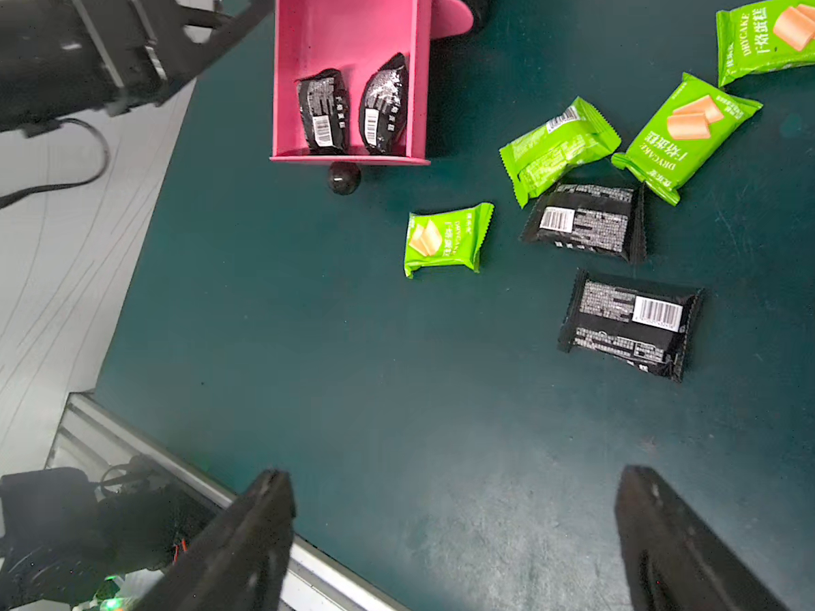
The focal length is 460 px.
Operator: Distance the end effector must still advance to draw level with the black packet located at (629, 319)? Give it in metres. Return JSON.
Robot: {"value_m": 0.181}
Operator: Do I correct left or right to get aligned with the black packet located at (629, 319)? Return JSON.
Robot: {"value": "right"}
